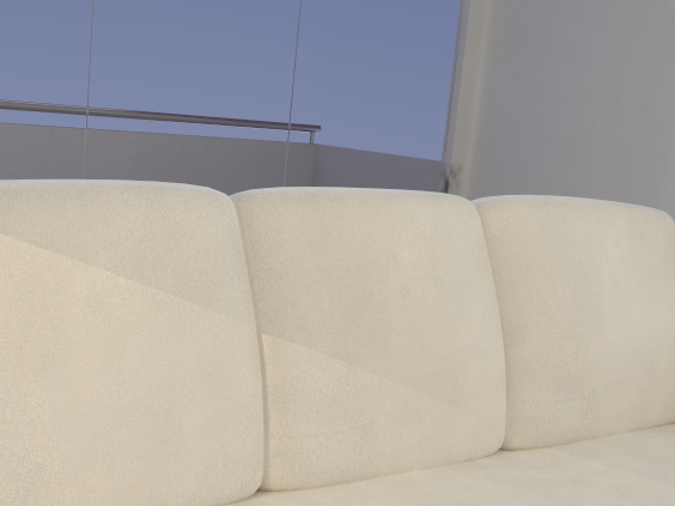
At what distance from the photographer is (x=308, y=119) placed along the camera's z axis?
16.0 ft

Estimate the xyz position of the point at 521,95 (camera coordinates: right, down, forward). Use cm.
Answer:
(89, -77, 527)

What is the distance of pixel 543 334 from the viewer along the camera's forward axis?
2.11m

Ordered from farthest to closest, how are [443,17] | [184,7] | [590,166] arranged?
[443,17]
[590,166]
[184,7]

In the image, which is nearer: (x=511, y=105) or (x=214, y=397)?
(x=214, y=397)

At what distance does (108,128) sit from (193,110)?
0.40 meters

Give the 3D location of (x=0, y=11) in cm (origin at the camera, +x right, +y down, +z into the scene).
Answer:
(-124, -89, 392)

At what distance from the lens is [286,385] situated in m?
1.72

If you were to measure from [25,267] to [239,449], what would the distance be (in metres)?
0.44

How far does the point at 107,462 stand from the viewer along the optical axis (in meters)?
1.48

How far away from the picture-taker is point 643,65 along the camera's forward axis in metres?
4.74

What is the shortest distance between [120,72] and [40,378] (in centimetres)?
300

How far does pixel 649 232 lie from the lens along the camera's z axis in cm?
241

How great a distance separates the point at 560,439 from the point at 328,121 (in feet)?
9.96

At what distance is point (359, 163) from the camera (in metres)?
5.12

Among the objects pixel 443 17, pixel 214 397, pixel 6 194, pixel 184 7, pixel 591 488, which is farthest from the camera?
pixel 443 17

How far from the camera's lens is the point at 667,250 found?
7.99 feet

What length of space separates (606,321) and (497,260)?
296mm

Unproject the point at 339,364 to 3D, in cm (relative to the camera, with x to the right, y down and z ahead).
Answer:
(0, 19, 177)

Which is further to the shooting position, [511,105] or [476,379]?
[511,105]

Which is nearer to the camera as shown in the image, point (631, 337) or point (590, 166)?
point (631, 337)

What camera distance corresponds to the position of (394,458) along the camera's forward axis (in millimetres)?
1833

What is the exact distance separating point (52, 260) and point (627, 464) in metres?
1.17
